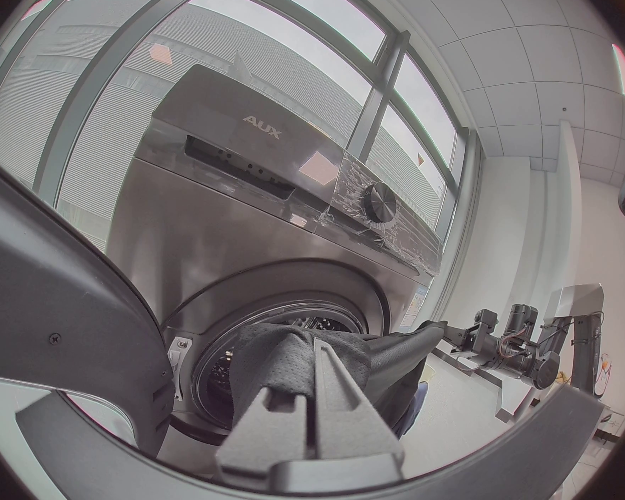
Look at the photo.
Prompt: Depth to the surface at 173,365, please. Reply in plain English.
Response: The surface at 173,365 lies at roughly 18.0 centimeters from the camera.

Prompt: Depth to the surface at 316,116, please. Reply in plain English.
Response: The surface at 316,116 lies at roughly 96.8 centimeters from the camera.

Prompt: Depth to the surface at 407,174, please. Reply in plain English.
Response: The surface at 407,174 lies at roughly 137.5 centimeters from the camera.

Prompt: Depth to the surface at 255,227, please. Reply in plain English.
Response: The surface at 255,227 lies at roughly 19.3 centimeters from the camera.

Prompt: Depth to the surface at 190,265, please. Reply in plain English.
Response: The surface at 190,265 lies at roughly 17.1 centimeters from the camera.

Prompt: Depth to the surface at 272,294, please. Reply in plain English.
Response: The surface at 272,294 lies at roughly 23.3 centimeters from the camera.

